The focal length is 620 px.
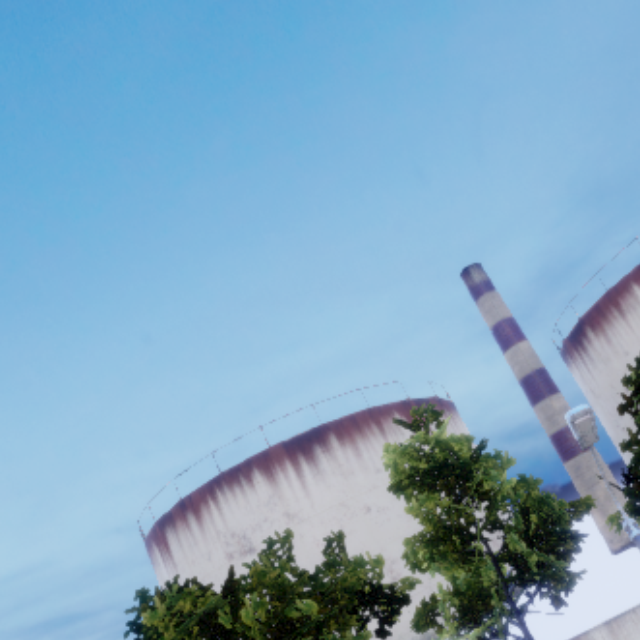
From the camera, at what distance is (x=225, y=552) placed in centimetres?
7743

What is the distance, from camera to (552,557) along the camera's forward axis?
47.1ft

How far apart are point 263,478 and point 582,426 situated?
233 ft

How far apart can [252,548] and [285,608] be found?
66.5 metres

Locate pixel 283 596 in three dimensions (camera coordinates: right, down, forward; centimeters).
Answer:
(-86, 667, 1410)

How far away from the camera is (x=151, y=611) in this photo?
555 inches

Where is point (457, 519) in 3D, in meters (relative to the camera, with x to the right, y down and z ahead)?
(3.98, 5.84, 16.81)

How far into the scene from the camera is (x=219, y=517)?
259 ft

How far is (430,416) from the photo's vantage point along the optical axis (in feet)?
61.1

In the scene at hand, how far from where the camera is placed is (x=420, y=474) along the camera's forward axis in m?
18.8

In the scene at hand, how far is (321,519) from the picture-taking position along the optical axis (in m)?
74.8

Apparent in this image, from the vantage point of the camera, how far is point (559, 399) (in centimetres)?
6832

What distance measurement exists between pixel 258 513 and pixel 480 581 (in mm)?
62722

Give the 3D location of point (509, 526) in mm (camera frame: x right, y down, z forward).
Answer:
(5528, 6096, 16705)

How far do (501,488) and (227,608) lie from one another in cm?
855

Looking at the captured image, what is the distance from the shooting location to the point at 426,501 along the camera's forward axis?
16922 millimetres
